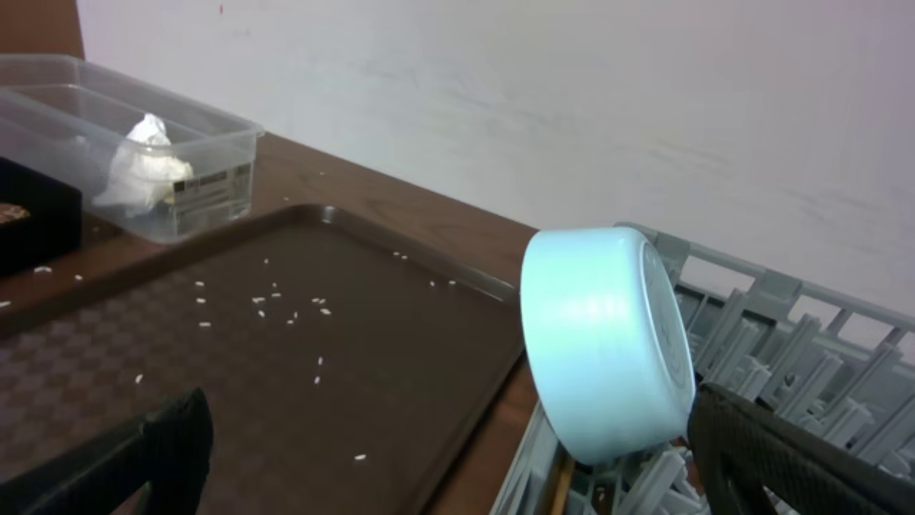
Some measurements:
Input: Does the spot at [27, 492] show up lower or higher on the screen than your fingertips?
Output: Lower.
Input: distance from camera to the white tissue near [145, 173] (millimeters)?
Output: 381mm.
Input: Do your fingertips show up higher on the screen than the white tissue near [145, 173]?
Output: No.
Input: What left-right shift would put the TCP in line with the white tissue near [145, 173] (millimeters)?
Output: Left 258mm.
